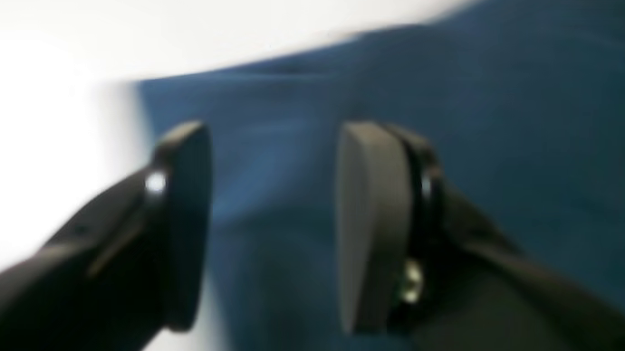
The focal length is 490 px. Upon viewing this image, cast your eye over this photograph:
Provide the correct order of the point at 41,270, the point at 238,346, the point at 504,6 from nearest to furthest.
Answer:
the point at 41,270 < the point at 238,346 < the point at 504,6

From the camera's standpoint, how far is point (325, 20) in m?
0.207

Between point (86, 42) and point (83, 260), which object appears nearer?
point (83, 260)

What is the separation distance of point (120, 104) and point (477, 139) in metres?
0.138

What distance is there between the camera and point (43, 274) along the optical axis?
0.066 m

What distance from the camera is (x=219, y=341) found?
0.530 feet

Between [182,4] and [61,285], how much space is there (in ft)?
0.508

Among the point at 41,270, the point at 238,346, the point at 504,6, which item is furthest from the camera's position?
the point at 504,6

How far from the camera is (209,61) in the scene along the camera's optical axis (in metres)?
0.190

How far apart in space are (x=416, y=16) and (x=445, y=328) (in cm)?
16.3

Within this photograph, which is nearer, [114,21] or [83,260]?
[83,260]

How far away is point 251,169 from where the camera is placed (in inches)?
6.71

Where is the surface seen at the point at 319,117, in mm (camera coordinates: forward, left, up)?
(184, -2, 22)

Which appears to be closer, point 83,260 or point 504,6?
point 83,260

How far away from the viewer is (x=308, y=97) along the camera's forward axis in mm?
188

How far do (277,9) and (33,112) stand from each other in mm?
102

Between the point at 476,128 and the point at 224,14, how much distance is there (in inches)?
4.36

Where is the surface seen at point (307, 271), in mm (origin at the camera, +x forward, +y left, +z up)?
(167, 2, -33)

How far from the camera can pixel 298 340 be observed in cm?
16.6

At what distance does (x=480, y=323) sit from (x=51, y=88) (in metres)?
0.164

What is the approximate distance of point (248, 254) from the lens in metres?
0.164

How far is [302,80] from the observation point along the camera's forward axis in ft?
0.630

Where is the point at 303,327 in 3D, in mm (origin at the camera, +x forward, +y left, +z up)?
(166, 3, -52)
